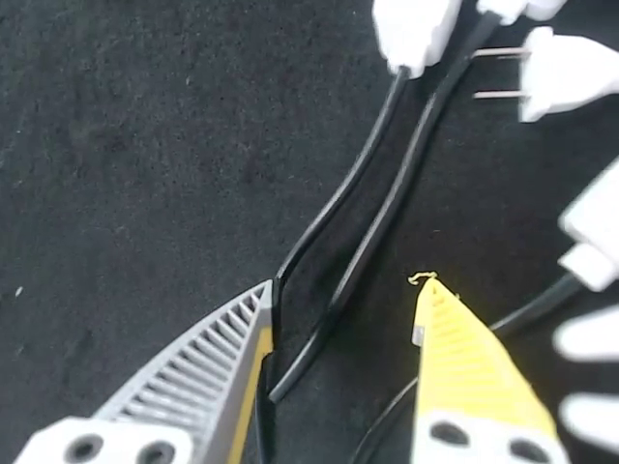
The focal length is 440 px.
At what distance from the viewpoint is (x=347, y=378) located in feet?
0.455

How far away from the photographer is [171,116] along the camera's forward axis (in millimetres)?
164

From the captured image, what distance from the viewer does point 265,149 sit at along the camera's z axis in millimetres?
153

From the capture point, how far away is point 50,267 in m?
0.172

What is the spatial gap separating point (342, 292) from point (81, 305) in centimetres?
10.0

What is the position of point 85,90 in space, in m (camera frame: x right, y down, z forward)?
(-0.085, -0.054, 0.176)

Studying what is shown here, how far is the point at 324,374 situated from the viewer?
0.461 ft

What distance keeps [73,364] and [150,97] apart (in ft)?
0.344

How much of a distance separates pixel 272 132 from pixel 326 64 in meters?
0.030

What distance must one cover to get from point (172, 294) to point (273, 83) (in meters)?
0.083

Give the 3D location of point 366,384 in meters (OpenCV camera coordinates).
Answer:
(0.021, 0.049, 0.137)

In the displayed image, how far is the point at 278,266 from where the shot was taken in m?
0.148

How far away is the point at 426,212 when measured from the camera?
0.137 metres

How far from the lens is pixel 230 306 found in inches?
4.44

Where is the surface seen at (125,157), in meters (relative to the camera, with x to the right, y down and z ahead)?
(-0.066, -0.027, 0.168)

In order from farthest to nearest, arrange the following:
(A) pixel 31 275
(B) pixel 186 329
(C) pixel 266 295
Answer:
(A) pixel 31 275
(B) pixel 186 329
(C) pixel 266 295

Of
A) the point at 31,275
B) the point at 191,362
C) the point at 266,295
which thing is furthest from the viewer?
the point at 31,275

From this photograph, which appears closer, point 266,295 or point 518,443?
point 518,443

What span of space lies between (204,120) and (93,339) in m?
0.091

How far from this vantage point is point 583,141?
0.419 ft

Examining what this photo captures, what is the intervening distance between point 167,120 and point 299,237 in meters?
0.068

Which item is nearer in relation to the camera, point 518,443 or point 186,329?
point 518,443

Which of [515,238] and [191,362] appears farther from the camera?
[515,238]
